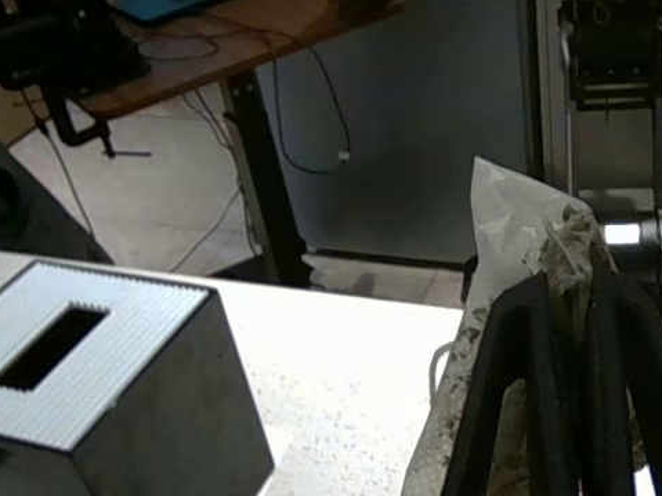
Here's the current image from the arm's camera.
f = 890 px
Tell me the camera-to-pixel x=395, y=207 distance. 196 centimeters.
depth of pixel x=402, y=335 69 centimeters.
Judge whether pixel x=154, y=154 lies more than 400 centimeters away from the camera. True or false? False.
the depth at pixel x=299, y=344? 70 centimeters.
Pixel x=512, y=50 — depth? 164 centimeters.
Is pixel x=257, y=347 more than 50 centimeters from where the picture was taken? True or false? True.
